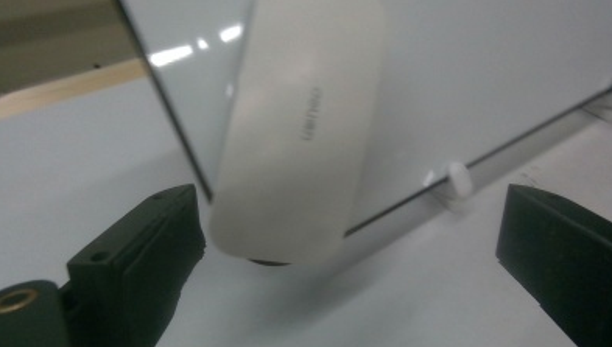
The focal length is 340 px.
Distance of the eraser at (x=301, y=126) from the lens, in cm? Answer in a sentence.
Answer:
Along the camera's viewing axis, the eraser at (x=301, y=126) is 14.8 cm out.
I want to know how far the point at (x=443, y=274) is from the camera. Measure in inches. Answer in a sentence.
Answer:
The estimated depth of the point at (x=443, y=274) from the camera is 7.6 in.
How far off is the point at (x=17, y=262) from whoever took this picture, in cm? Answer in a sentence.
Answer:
In camera coordinates, the point at (x=17, y=262) has a depth of 22.1 cm.
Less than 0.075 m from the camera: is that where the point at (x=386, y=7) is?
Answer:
No.
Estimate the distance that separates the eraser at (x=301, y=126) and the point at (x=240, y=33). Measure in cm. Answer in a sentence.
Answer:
The estimated distance from the point at (x=240, y=33) to the eraser at (x=301, y=126) is 5.6 cm.
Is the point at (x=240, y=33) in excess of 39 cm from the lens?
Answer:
No.
